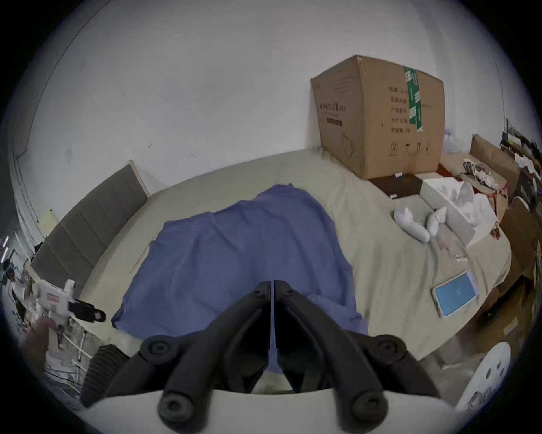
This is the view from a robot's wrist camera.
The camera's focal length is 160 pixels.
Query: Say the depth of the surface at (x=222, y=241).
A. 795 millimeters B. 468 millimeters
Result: B
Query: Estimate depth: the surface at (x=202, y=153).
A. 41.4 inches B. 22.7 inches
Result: A
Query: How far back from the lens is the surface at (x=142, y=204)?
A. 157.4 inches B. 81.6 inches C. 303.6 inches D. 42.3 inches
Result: D
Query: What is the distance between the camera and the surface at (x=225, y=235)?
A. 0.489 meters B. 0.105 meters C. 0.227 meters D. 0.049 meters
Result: A
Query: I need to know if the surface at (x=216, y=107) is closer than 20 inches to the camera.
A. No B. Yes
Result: A
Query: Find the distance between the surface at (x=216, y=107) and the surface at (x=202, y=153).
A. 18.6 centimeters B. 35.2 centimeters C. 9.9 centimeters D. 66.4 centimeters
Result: B
